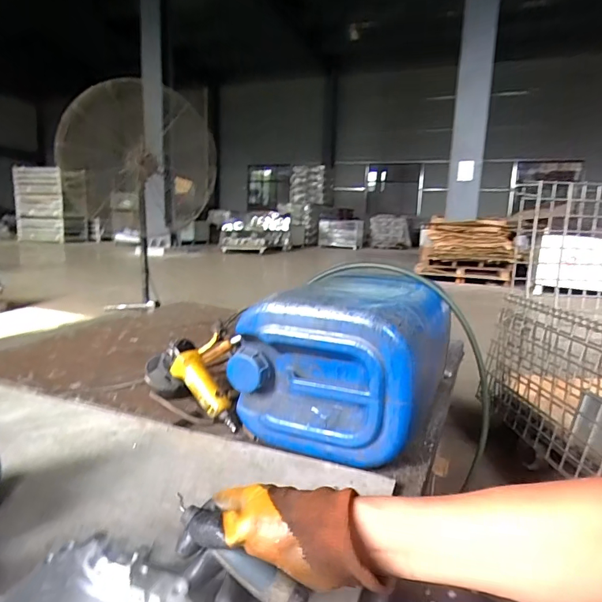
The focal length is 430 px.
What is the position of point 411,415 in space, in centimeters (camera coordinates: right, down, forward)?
(15.0, 15.5, 57.8)

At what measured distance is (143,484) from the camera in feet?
1.80

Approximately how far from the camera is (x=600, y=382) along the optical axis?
1.04 metres

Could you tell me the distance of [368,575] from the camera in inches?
11.63

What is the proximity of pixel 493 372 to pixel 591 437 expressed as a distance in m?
0.49

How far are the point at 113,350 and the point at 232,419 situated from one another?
20.19 inches

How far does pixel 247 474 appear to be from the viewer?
57.1cm

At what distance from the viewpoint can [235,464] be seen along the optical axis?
59.4 centimetres

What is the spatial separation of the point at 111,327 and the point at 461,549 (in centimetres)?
115.1

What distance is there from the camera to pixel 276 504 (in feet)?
1.06

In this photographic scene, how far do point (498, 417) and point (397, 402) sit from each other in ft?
3.44

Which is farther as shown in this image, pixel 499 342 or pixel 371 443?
pixel 499 342

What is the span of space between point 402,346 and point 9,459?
0.58 metres

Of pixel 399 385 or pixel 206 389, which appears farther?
pixel 206 389

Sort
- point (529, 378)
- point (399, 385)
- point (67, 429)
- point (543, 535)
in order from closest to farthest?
point (543, 535) → point (399, 385) → point (67, 429) → point (529, 378)

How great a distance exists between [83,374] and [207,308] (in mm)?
662

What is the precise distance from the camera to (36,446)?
638 millimetres

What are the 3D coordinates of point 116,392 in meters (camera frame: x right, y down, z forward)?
(-0.355, 0.177, 0.819)

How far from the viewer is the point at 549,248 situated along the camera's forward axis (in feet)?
5.01

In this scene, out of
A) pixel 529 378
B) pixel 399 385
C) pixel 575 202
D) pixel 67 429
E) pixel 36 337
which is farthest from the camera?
pixel 575 202

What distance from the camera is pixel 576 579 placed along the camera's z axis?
0.29m

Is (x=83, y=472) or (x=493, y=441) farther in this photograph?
(x=493, y=441)

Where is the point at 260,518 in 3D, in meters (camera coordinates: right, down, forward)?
(-0.030, 0.161, 0.317)
